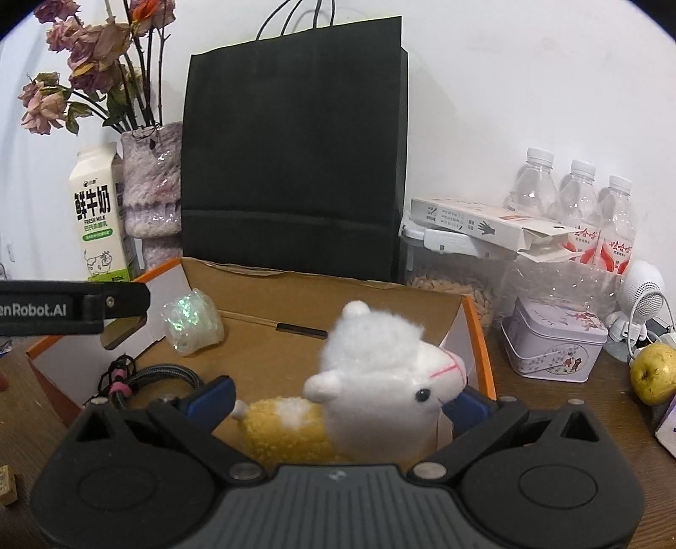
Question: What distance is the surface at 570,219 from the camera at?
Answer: Estimated at 11.4 in.

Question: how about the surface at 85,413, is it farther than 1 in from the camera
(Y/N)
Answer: Y

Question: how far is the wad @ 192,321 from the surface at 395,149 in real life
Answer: Roughly 9.5 in in a straight line.

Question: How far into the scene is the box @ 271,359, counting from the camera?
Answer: Its depth is about 11.6 in.

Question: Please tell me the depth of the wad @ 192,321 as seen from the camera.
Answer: About 11.0 in.

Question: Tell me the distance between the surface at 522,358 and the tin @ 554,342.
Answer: Close to 1.4 in.

